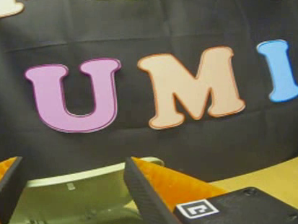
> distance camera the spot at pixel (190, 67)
74.3 centimeters
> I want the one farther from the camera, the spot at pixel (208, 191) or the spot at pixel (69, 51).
the spot at pixel (69, 51)
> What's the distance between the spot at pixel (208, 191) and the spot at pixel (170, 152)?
65.5 centimeters
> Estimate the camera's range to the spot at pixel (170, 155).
75.8 centimeters
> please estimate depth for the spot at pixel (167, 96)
72.6 centimeters
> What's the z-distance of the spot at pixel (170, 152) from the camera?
75.6 centimeters
